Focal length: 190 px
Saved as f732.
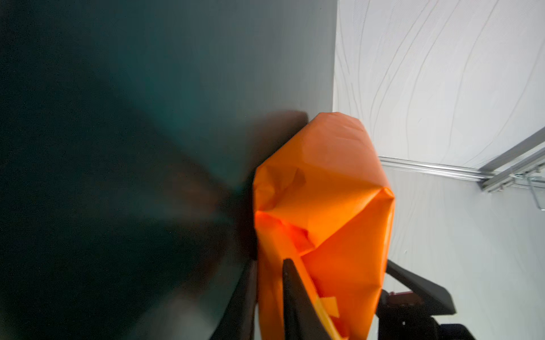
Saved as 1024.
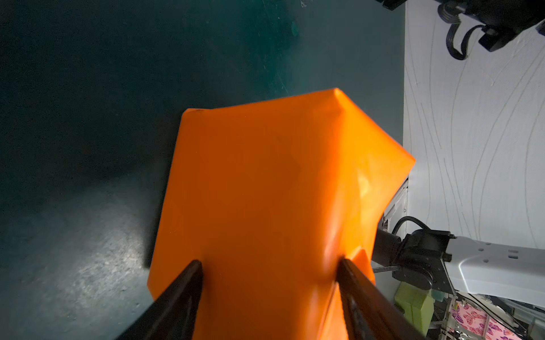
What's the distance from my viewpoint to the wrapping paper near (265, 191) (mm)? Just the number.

84

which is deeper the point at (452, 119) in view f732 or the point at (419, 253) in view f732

point at (419, 253) in view f732

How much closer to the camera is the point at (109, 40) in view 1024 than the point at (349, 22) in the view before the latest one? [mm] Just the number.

321

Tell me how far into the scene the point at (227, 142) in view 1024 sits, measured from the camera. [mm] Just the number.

105

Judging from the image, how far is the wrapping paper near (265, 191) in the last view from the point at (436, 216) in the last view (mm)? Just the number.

705

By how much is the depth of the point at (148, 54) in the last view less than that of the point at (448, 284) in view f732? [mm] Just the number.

466

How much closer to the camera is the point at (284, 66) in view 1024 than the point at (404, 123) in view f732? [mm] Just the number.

409

